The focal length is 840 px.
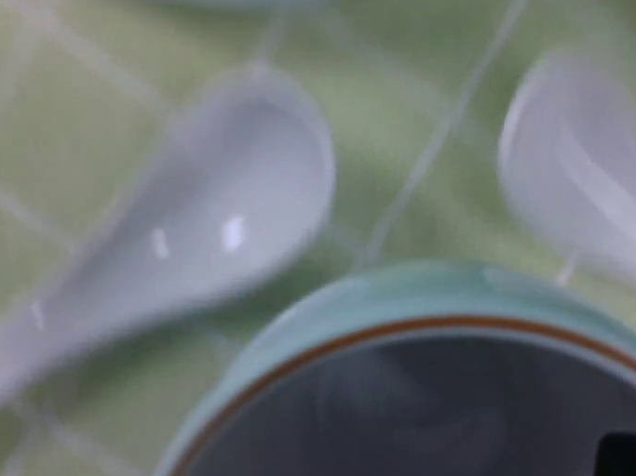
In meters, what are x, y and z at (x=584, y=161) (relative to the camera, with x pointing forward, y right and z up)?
(0.215, 0.069, 0.020)

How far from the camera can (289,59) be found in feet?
0.714

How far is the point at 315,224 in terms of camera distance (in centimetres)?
22.0

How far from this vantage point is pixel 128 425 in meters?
0.223

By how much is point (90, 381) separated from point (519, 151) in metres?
0.126

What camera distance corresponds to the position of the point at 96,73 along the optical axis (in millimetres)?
218

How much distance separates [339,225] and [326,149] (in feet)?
0.065

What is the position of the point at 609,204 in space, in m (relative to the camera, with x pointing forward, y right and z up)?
(0.215, 0.075, 0.009)

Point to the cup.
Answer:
[356, 320]

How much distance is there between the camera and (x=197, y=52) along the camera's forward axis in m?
0.218

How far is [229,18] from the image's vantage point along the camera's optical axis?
21.7 centimetres

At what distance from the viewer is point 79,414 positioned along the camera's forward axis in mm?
223

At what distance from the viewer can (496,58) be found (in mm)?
217

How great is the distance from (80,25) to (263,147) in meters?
0.053

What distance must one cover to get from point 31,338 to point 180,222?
0.049 metres
